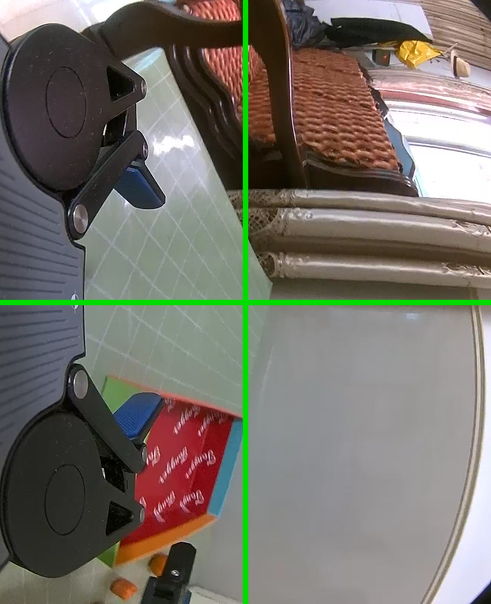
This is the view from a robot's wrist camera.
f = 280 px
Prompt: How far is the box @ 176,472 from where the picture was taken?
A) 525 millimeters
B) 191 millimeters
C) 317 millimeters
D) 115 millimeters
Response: C) 317 millimeters

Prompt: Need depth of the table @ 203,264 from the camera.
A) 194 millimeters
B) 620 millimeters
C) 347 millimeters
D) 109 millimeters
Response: C) 347 millimeters

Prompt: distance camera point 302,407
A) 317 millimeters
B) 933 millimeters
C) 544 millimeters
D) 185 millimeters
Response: C) 544 millimeters

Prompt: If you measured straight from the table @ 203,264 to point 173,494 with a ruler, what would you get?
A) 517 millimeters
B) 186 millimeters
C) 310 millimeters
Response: C) 310 millimeters

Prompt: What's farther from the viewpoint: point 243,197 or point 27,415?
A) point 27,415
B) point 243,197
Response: B) point 243,197

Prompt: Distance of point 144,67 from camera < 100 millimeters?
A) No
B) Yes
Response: A) No

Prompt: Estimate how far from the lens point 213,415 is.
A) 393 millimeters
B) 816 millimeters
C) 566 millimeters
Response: A) 393 millimeters

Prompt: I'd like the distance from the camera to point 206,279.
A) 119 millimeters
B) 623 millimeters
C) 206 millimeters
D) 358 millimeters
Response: D) 358 millimeters

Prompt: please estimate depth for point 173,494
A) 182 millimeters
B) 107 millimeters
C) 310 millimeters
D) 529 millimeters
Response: C) 310 millimeters

